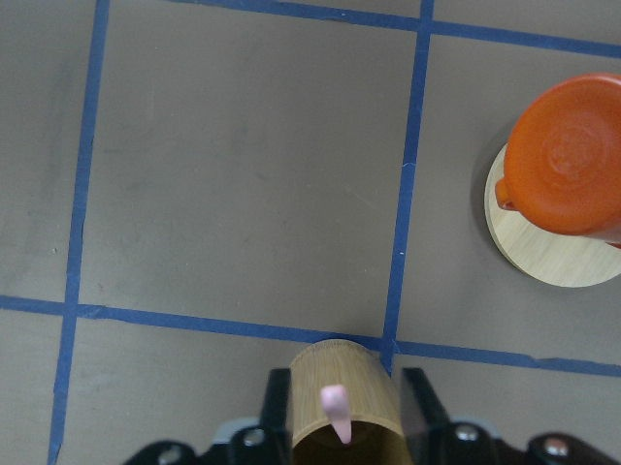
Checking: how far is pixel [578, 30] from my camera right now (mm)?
332 mm, roughly.
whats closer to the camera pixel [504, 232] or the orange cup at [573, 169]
That would be the orange cup at [573, 169].
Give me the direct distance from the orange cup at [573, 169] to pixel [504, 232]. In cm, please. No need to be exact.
Roughly 15 cm.
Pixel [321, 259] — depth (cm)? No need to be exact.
The camera is 33 cm from pixel [321, 259].
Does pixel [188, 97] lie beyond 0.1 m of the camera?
Yep
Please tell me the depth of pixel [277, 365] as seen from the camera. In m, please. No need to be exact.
Pixel [277, 365] sits about 0.34 m away.
